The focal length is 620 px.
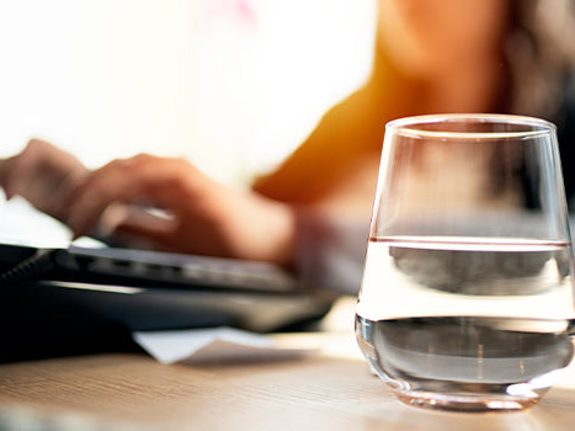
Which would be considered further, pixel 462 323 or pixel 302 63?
pixel 302 63

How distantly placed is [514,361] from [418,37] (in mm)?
1324

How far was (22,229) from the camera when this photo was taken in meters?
0.45

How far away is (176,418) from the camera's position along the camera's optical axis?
23 cm

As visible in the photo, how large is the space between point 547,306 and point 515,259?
0.02 m

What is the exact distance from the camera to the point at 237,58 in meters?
2.05

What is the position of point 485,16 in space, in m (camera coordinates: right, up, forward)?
(0.43, 0.43, 1.30)

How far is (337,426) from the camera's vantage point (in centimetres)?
22

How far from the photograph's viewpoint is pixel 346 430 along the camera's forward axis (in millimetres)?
212

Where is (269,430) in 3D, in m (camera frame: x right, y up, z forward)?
(-0.01, -0.07, 0.21)

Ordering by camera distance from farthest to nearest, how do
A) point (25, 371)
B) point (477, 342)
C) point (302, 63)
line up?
1. point (302, 63)
2. point (25, 371)
3. point (477, 342)

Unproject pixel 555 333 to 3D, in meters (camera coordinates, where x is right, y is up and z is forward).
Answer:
(0.10, -0.04, 0.23)

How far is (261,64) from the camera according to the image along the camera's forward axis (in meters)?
2.14

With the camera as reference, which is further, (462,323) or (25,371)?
(25,371)

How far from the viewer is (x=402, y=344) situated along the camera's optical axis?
23 centimetres

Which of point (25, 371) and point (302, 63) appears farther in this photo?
point (302, 63)

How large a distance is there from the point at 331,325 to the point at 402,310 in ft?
1.00

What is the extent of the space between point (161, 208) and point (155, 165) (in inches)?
3.4

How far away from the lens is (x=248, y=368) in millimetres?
338

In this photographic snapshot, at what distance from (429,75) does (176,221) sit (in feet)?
3.49

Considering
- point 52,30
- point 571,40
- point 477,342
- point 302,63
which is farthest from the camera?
point 302,63

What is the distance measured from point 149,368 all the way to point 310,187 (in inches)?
55.1

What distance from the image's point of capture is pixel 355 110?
191cm
